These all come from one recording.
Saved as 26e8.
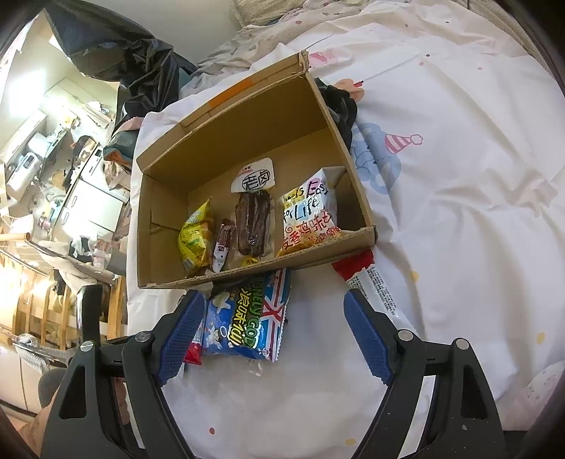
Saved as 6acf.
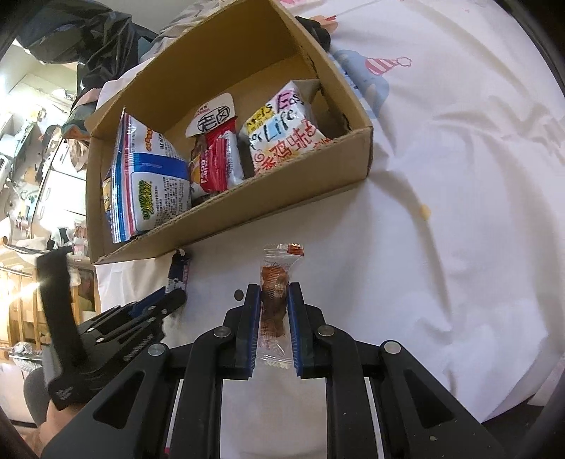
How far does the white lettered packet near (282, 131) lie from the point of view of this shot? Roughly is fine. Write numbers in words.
thirteen centimetres
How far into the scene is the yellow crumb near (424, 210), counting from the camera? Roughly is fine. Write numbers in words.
twelve centimetres
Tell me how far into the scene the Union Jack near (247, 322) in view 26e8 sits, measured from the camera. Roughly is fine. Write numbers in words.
twenty centimetres
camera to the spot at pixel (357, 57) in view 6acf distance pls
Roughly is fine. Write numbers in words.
seventeen centimetres
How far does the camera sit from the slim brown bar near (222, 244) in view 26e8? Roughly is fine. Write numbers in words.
thirty centimetres
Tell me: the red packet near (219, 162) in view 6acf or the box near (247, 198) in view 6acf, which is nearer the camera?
the box
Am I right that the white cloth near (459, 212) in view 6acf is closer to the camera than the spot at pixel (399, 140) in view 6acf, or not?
yes
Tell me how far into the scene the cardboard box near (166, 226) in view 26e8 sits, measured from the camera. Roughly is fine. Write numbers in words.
thirty-one centimetres
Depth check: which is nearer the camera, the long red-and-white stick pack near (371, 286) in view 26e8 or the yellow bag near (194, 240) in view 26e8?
the long red-and-white stick pack
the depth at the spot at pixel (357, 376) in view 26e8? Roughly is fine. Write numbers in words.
sixteen centimetres
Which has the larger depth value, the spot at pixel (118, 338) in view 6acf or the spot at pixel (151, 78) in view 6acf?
the spot at pixel (151, 78) in view 6acf
